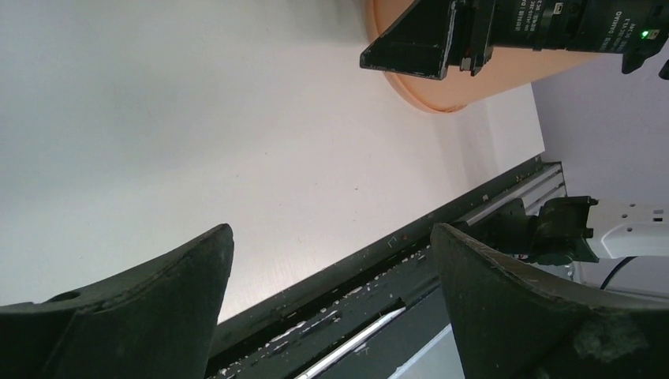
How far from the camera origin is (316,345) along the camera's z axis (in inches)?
14.02

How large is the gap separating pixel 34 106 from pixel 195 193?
0.124 m

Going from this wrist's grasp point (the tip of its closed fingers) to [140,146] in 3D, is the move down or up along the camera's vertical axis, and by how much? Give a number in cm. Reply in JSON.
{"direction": "up", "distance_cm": 5.4}

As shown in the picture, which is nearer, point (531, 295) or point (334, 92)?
point (531, 295)

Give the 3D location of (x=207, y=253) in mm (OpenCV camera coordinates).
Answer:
(-45, 22, 118)

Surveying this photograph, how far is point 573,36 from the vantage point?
0.784 ft

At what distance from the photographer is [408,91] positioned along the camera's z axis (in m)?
0.449

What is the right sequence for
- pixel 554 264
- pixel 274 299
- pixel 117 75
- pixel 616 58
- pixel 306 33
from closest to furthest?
pixel 117 75 → pixel 274 299 → pixel 306 33 → pixel 554 264 → pixel 616 58

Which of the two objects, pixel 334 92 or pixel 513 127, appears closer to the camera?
pixel 334 92

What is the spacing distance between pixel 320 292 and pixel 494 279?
11.75 inches

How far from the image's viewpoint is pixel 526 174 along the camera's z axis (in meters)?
0.684

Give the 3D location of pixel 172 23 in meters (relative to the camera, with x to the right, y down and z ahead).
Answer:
(-0.144, -0.147, 0.294)

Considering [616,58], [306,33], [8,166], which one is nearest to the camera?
[8,166]

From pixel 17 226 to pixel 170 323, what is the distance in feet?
0.718

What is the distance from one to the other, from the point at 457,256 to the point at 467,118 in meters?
0.481

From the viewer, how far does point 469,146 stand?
546mm

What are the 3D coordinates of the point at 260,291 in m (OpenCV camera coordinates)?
(-0.073, 0.097, 0.327)

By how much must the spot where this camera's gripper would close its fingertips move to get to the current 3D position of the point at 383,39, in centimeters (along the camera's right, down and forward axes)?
(4.1, -14.4, 13.0)

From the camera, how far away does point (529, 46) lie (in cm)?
25.6

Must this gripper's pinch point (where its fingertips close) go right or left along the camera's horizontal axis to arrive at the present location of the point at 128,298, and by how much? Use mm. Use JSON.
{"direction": "left", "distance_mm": 44}

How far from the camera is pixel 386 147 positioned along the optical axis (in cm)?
43.6

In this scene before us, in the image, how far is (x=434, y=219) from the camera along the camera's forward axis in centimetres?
49.1

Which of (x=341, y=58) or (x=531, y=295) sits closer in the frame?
(x=531, y=295)

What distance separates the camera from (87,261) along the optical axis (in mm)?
249

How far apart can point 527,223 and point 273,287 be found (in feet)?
1.276

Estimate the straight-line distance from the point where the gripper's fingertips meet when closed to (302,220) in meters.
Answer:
0.212

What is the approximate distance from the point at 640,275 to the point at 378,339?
24.79 inches
